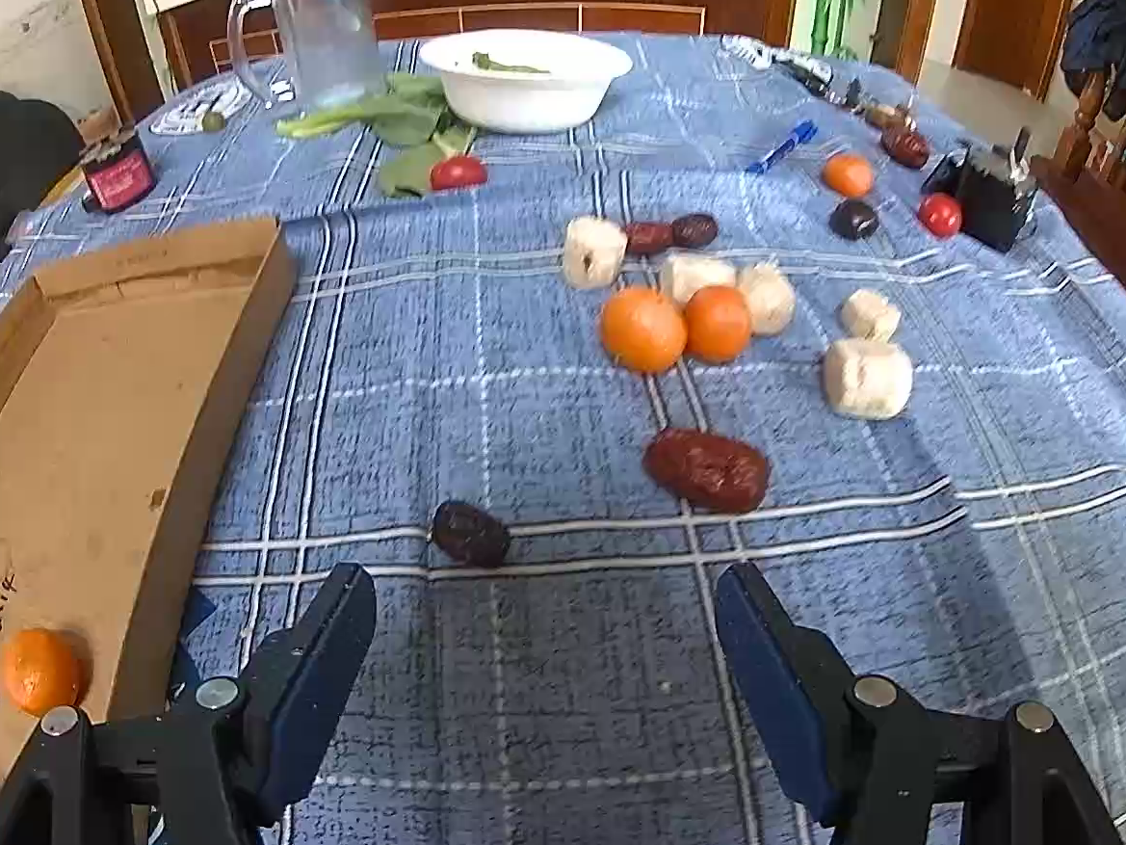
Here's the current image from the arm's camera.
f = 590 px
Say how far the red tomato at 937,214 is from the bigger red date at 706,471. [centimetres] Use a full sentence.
Going straight from the red tomato at 937,214 to the bigger red date at 706,471 covers 27.0 centimeters.
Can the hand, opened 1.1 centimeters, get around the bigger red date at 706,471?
nope
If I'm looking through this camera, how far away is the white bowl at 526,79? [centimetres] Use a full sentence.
The estimated depth of the white bowl at 526,79 from the camera is 32.9 centimeters.
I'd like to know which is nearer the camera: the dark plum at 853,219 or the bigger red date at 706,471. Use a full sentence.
Between the dark plum at 853,219 and the bigger red date at 706,471, the one more in the foreground is the bigger red date.
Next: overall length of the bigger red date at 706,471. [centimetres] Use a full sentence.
The actual length of the bigger red date at 706,471 is close to 4.5 centimeters.
